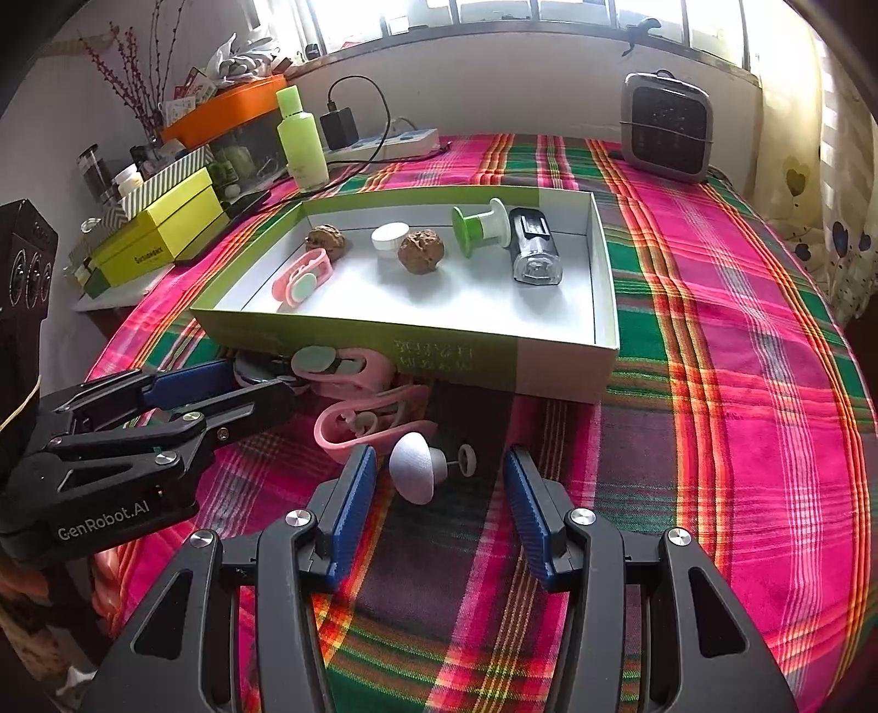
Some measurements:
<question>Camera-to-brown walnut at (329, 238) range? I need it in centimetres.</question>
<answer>Approximately 22.3 centimetres.</answer>
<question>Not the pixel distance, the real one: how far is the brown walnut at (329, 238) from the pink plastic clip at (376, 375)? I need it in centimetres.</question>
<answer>Straight line: 13.7 centimetres.</answer>
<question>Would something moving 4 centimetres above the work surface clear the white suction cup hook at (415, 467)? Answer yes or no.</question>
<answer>Yes.</answer>
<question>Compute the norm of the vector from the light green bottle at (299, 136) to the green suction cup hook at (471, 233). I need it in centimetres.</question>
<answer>That's roughly 31.0 centimetres.</answer>
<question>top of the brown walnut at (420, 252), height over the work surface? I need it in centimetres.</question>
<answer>It reaches 2.5 centimetres.</answer>
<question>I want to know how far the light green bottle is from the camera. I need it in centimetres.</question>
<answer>Approximately 32.6 centimetres.</answer>
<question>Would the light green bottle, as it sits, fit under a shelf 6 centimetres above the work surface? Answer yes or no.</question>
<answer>No.</answer>
